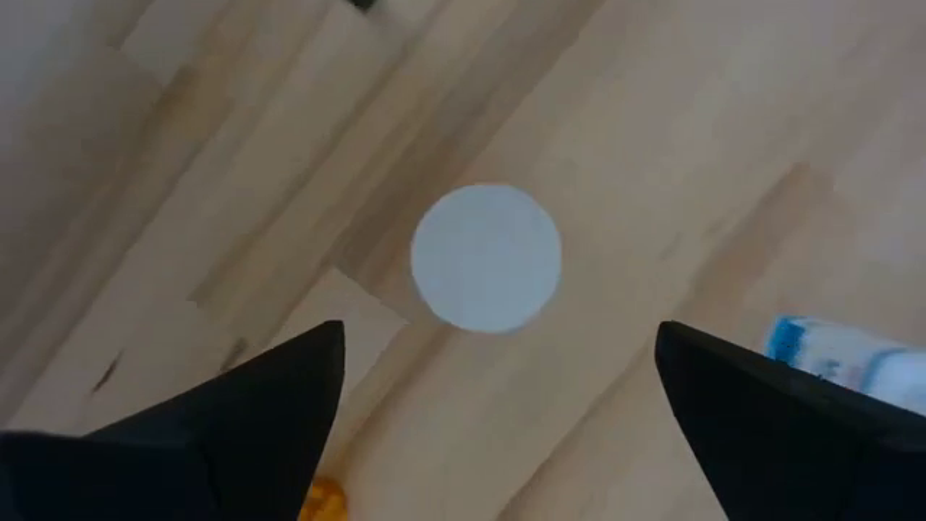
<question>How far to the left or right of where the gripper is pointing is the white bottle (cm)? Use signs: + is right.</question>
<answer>13.3</answer>
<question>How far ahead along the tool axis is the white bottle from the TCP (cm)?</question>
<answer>4.8</answer>
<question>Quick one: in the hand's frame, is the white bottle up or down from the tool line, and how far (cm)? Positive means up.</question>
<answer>-3.4</answer>
